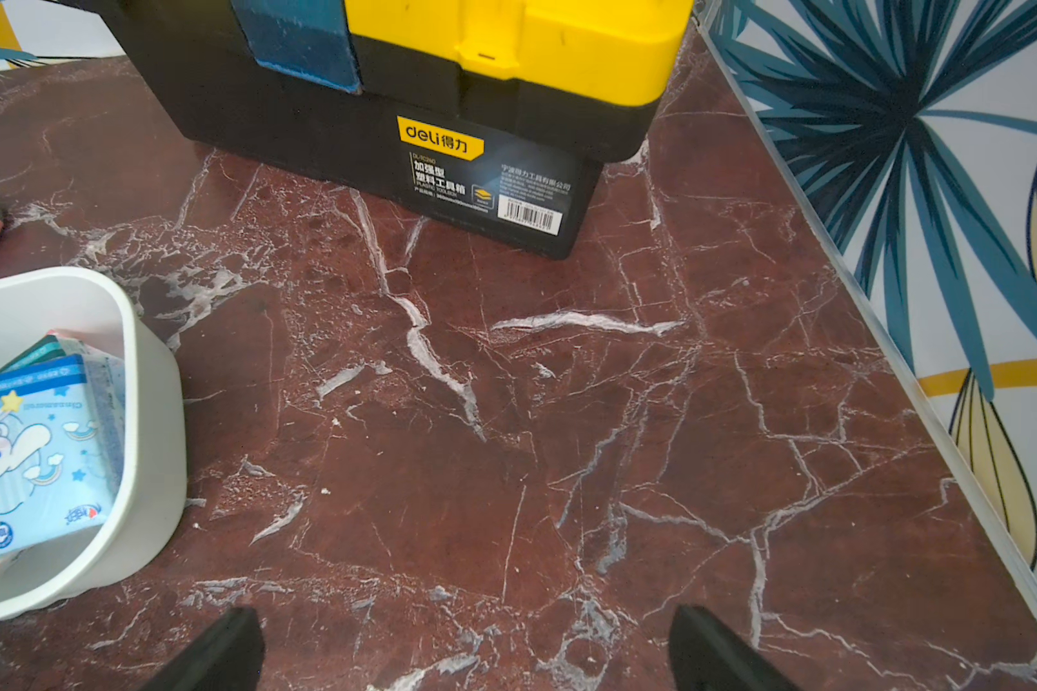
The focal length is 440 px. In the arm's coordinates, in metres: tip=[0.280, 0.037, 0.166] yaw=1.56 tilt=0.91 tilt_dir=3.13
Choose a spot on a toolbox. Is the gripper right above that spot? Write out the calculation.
Toolbox: at (467, 108)
Where the gripper would land: (466, 612)
Error right in the picture ≈ 0.000 m
Error up in the picture ≈ 0.216 m
Picture right, in the arm's axes = (cos(yaw), sin(yaw)) = (cos(1.56), sin(1.56)) = (0.011, 1.000)
Picture up, in the arm's axes = (-sin(yaw), cos(yaw)) = (-1.000, 0.011)
Move = error right × picture right + error up × picture up = 0.000 × (0.011, 1.000) + 0.216 × (-1.000, 0.011) = (-0.216, 0.002) m
New position = tip + move = (0.280, 0.037) + (-0.216, 0.002) = (0.064, 0.039) m
Length of the move = √((-0.216)² + 0.002²) = 0.216 m
Lined up (within 0.02 m)? 0.216 ≥ 0.02, so no
